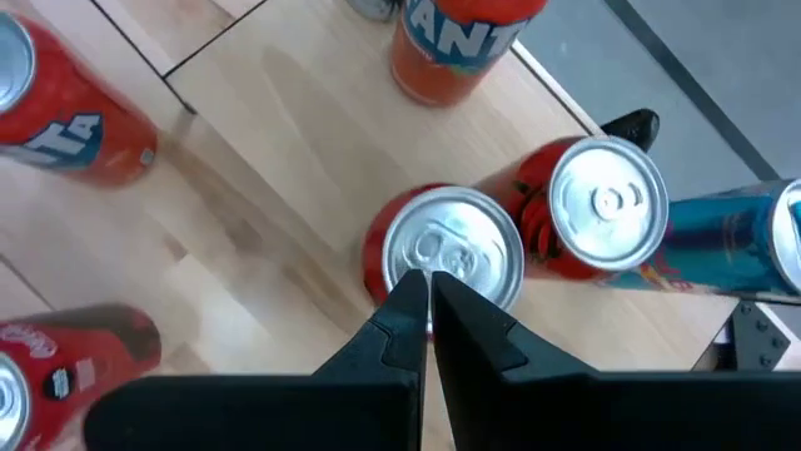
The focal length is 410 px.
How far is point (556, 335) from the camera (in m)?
0.285
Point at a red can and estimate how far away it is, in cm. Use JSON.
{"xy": [76, 132], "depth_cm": 20.4}
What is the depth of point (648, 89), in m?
1.376
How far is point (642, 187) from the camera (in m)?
0.166
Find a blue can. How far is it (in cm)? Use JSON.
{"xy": [727, 252], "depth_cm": 18.0}
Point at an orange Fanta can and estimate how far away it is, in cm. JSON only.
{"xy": [454, 33], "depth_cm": 19.4}
